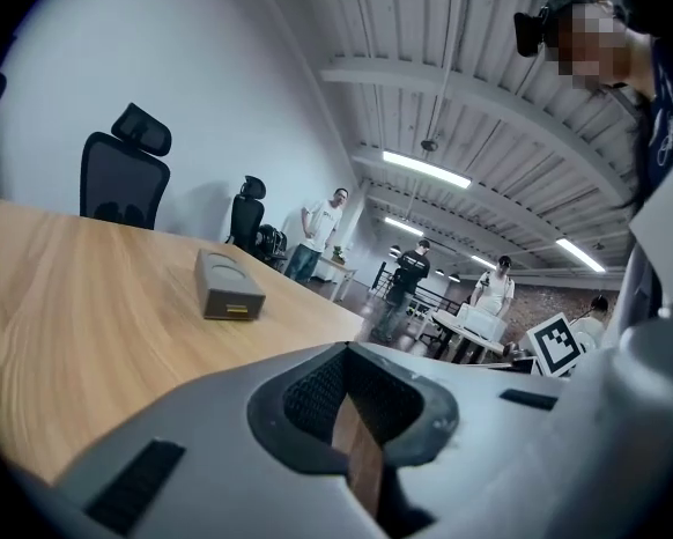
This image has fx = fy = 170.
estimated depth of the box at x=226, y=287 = 30.5 centimetres
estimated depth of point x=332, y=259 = 303.6 centimetres
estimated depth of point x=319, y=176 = 263.2 centimetres
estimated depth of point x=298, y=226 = 279.6 centimetres
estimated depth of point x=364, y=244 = 509.8 centimetres
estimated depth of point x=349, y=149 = 280.0 centimetres
